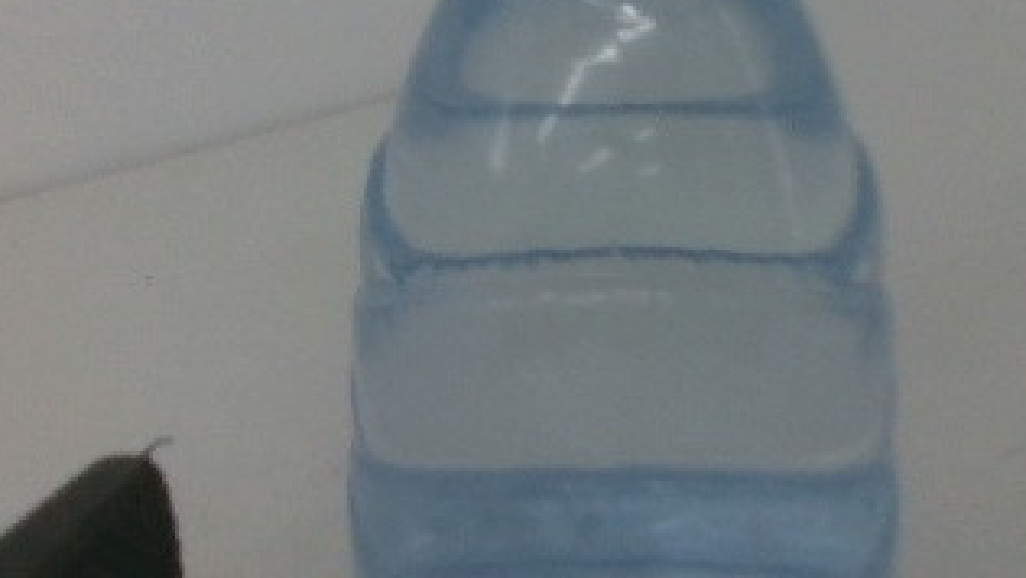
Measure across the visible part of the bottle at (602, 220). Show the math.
True span: about 13.0 cm
Opposite edges: (365, 220), (875, 220)
Span in pixels = 875 - 365 = 510 px
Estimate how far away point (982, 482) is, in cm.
29.0
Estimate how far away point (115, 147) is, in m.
0.411
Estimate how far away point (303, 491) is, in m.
0.291
